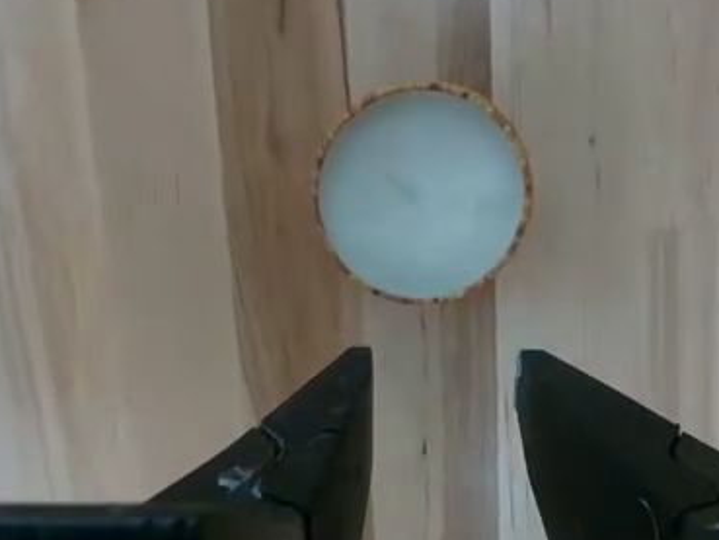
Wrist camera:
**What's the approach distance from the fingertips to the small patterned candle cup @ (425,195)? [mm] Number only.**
72

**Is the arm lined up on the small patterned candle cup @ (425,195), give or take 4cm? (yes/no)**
Yes

